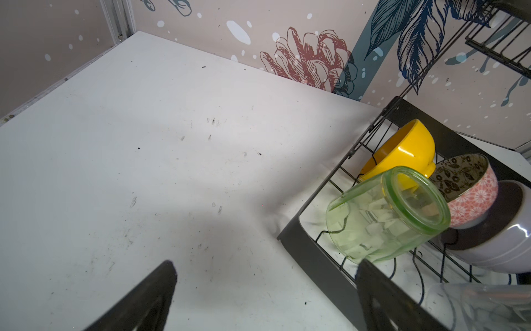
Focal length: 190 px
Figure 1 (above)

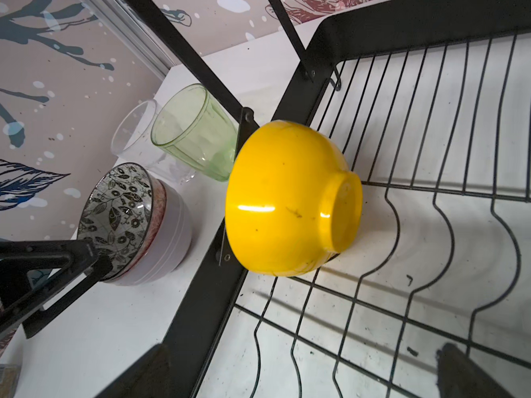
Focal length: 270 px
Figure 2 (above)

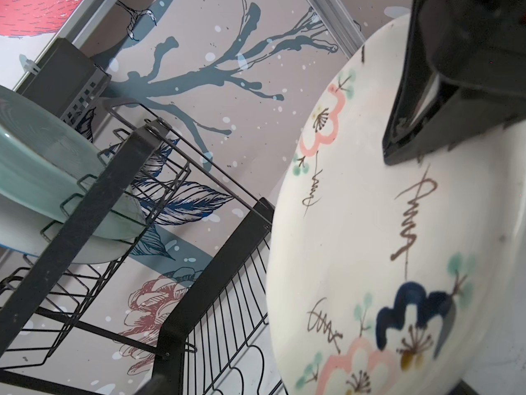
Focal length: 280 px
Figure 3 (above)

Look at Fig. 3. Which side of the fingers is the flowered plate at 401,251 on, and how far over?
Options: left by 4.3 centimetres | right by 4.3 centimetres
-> right by 4.3 centimetres
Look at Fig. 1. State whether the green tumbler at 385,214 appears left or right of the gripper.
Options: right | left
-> right
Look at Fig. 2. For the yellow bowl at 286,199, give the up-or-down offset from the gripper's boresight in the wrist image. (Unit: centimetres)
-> Up by 1.8 centimetres
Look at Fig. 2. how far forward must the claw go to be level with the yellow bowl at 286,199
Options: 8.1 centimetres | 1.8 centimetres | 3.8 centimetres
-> 8.1 centimetres
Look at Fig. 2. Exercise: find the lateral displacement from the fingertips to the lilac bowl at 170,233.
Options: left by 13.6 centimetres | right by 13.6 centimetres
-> left by 13.6 centimetres
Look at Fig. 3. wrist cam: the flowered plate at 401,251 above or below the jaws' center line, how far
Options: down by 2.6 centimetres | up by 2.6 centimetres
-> up by 2.6 centimetres
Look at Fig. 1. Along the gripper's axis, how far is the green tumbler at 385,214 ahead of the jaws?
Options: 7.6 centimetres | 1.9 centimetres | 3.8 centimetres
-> 7.6 centimetres
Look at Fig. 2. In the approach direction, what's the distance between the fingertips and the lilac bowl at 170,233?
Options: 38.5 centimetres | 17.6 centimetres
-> 17.6 centimetres
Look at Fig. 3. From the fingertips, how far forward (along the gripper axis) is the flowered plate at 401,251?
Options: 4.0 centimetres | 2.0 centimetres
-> 4.0 centimetres
